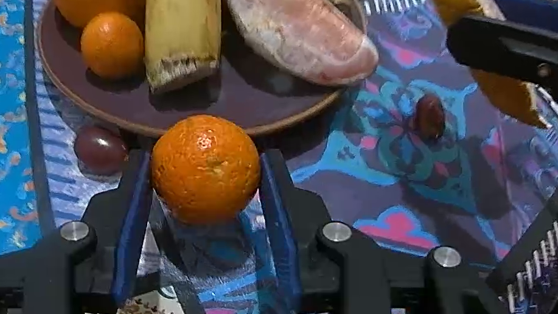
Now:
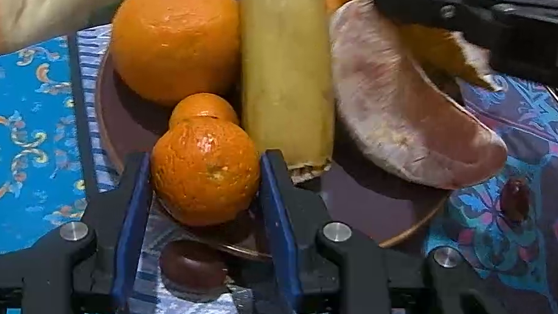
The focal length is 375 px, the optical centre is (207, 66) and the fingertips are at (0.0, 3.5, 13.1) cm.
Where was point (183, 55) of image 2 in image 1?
out of view
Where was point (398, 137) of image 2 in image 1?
[275, 25]
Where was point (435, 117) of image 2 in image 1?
[313, 16]
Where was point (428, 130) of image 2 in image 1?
[304, 24]
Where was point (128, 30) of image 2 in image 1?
out of view
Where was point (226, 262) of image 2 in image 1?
[127, 142]
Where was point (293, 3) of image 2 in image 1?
out of view
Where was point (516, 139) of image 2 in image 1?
[437, 68]
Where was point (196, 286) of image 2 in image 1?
[101, 163]
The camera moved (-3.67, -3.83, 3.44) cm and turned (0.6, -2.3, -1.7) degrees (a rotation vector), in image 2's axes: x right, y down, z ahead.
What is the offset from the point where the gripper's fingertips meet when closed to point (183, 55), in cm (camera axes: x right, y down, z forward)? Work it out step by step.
In image 1: out of view, so can't triangulate
Estimated depth: about 15.2 cm
Right of the camera = (x - centre x) * depth / focal length = (183 - 207) * 15.2 / 375 = -1.0 cm
Down from the camera = (y - centre y) * depth / focal length = (55 - 66) * 15.2 / 375 = -0.4 cm
Offset = (right, down, depth) - fingertips = (-1.0, -0.4, 15.2) - (0.0, 3.5, 13.1) = (-1.0, -3.9, 2.1) cm
Between the fingers? no
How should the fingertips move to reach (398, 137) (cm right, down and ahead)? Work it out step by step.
In image 1: (275, 25)
Lens distortion: too large to triangulate
Estimated depth: about 13.7 cm
Right of the camera: about 7.8 cm
Down from the camera: about 2.9 cm
Offset = (right, down, depth) - fingertips = (7.8, 2.9, 13.7) - (0.0, 3.5, 13.1) = (7.8, -0.6, 0.6) cm
Between the fingers? no
